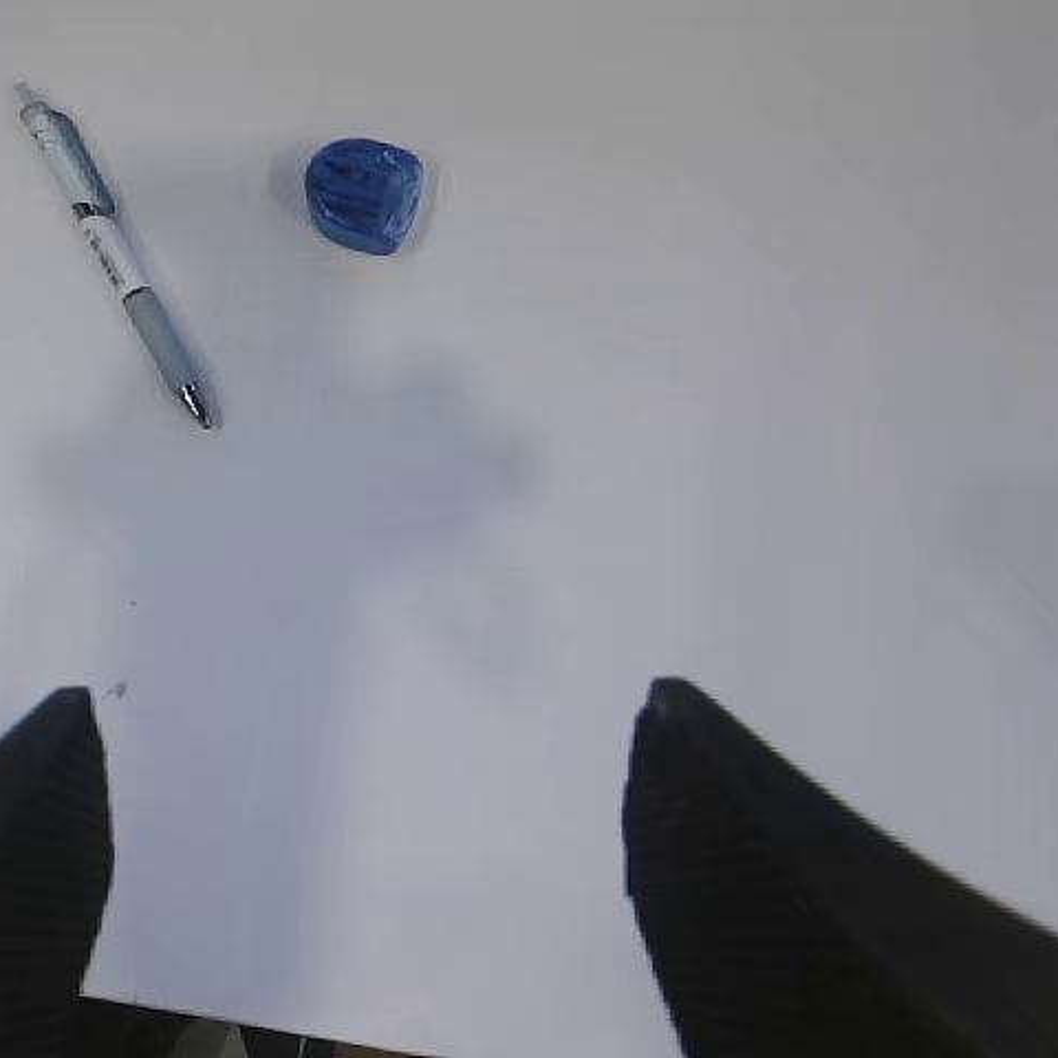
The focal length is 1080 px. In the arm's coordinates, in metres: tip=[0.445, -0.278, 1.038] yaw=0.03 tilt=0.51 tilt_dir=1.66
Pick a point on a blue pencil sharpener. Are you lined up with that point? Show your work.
Blue pencil sharpener: pixel (362, 181)
Going straight down, the gripper lands at: (372, 622)
Error right in the image: about -0.002 m
Error up in the image: about 0.157 m
Image right, in the arm's axes = (cos(yaw), sin(yaw)) = (cos(0.03), sin(0.03)) = (1.000, 0.030)
Image up, in the arm's axes = (-sin(yaw), cos(yaw)) = (-0.030, 1.000)
Move = error right * image right + error up * image up = -0.002 * (1.000, 0.030) + 0.157 * (-0.030, 1.000) = (-0.007, 0.157) m
New position = tip + move = (0.445, -0.278) + (-0.007, 0.157) = (0.438, -0.121) m
Distance to move = sqrt((-0.007)^2 + 0.157^2) = 0.157 m
Lined up (within 0.02 m)? 0.157 >= 0.02, so no
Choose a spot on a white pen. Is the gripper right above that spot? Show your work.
White pen: pixel (54, 133)
Going straight down, the gripper lands at: (372, 622)
Error right in the image: about -0.115 m
Error up in the image: about 0.179 m
Image right, in the arm's axes = (cos(yaw), sin(yaw)) = (cos(0.03), sin(0.03)) = (1.000, 0.030)
Image up, in the arm's axes = (-sin(yaw), cos(yaw)) = (-0.030, 1.000)
Move = error right * image right + error up * image up = -0.115 * (1.000, 0.030) + 0.179 * (-0.030, 1.000) = (-0.120, 0.176) m
New position = tip + move = (0.445, -0.278) + (-0.120, 0.176) = (0.325, -0.102) m
Distance to move = sqrt((-0.120)^2 + 0.176^2) = 0.213 m
Lined up (within 0.02 m)? 0.213 >= 0.02, so no
